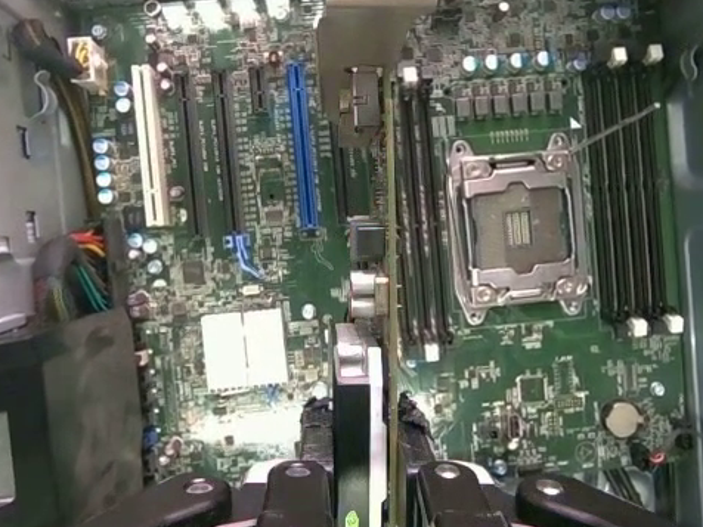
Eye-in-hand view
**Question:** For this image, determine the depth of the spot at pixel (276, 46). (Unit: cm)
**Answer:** 31.6 cm

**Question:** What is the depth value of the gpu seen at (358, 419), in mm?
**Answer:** 135 mm

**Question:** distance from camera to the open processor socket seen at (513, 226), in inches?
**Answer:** 12.9 in

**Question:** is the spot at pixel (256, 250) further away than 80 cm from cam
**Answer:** No

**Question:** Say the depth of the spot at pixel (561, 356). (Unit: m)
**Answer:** 0.335 m

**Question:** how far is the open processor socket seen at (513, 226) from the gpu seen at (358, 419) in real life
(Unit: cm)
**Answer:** 21.9 cm

